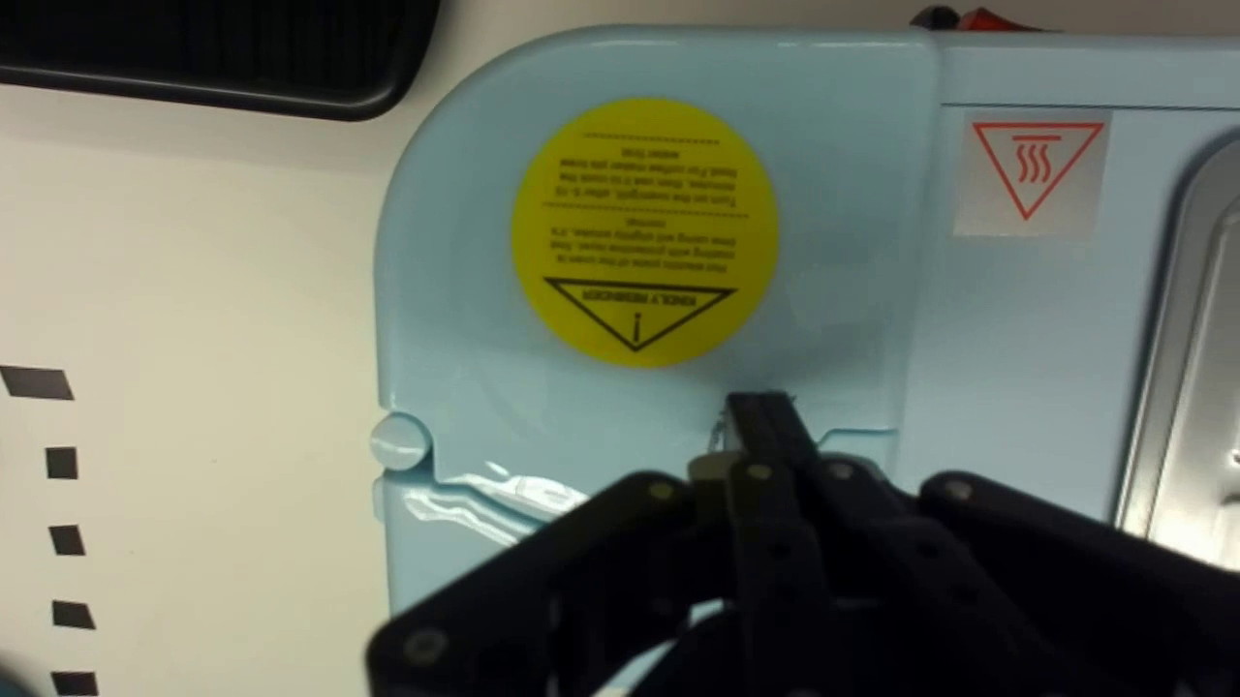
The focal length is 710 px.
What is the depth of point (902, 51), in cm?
16.3
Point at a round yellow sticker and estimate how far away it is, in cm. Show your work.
Position in the image: (643, 216)
Edges: (645, 99), (645, 367)
Size in the image = 367 − 99 = 268 px
Physical size ≈ 6.4 cm
Distance = focal length × physical size ÷ size in the image = 710 × 6.4 ÷ 268 = 17.0 cm
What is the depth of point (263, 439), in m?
0.404
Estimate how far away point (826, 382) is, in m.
0.180
